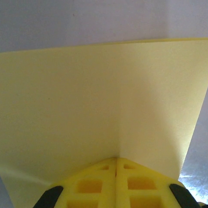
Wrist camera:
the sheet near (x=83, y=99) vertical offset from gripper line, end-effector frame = Up: 2 inches.
